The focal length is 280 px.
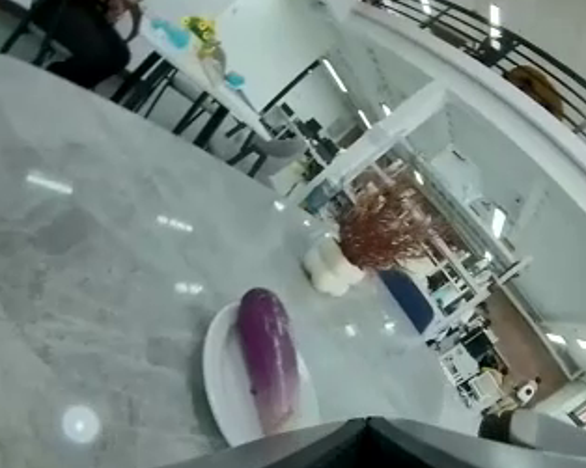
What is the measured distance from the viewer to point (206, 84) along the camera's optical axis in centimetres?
112.1

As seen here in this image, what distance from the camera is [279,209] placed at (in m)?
0.71

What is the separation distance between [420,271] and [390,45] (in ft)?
10.54

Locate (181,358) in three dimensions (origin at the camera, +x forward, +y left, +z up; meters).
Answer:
(0.225, 0.098, -0.102)

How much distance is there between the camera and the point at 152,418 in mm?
167

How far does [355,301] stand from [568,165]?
287.3 cm

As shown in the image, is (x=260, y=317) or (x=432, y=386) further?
(x=432, y=386)

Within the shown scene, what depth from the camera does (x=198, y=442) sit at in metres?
0.17

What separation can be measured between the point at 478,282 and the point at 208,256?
8.854 ft

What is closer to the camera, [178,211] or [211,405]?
[211,405]

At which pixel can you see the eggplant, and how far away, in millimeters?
(267, 351), 245 millimeters

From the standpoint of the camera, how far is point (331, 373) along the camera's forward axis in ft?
1.18

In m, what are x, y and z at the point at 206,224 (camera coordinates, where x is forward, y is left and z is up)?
(0.415, 0.125, 0.015)

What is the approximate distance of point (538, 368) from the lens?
371.3 cm

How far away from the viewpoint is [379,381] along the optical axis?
44.2 cm

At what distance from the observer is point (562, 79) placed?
234.4 cm

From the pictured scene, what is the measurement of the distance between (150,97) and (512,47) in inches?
171.08

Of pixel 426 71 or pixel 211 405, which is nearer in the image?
pixel 211 405
